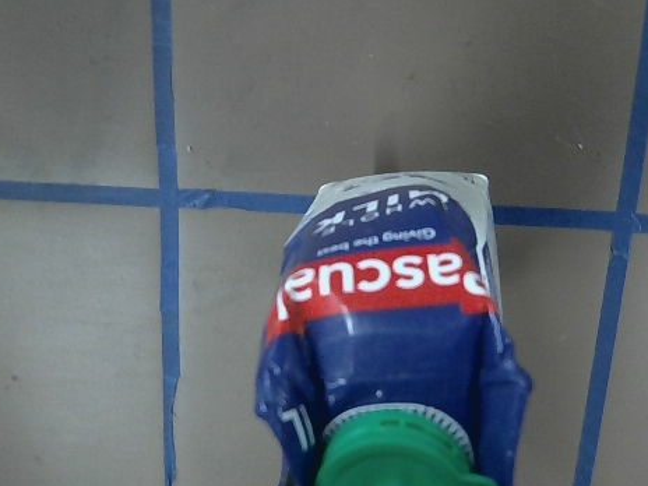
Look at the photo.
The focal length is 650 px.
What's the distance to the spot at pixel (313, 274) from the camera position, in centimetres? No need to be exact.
about 15 centimetres
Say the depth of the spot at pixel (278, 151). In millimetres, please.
about 336 millimetres
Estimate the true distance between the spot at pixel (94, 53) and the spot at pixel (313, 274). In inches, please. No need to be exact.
about 9 inches
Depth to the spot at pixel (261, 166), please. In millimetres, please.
about 338 millimetres
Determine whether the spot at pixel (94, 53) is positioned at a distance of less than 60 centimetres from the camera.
yes
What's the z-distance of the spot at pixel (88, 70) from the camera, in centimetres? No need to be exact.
about 33 centimetres
